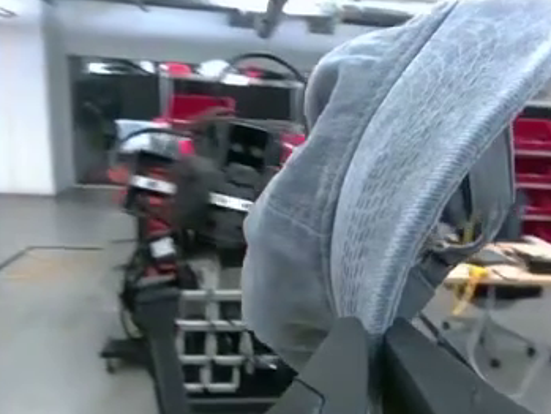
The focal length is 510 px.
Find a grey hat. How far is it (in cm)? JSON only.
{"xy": [420, 90], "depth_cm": 11.2}
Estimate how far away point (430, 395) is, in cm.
6.9
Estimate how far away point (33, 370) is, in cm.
281.9
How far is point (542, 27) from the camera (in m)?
0.104
